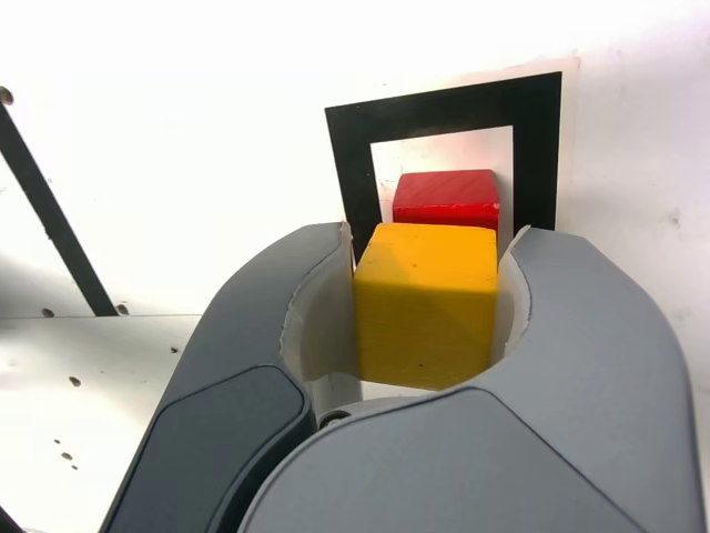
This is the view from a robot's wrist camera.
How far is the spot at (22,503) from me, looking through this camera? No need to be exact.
47 centimetres
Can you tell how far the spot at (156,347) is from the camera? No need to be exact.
30 centimetres
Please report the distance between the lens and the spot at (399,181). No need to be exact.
19 centimetres
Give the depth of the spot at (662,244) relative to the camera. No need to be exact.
19 centimetres
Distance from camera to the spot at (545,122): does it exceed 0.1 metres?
Yes
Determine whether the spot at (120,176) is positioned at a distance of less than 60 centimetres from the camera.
Yes
